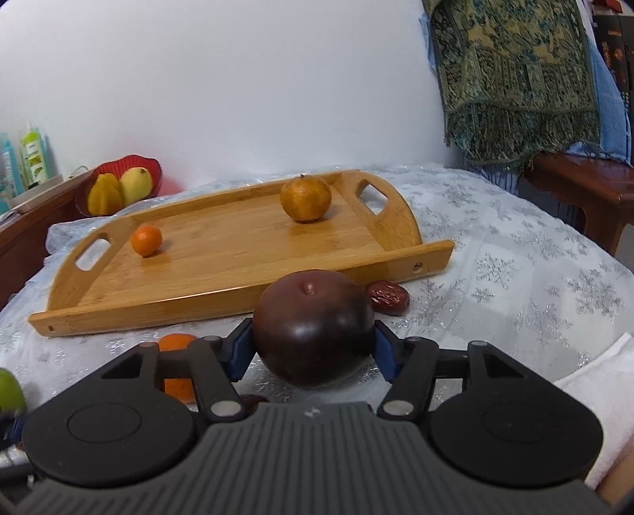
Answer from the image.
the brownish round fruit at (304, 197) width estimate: 0.053 meters
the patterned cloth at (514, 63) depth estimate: 0.492 meters
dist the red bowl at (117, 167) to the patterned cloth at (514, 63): 1.034 meters
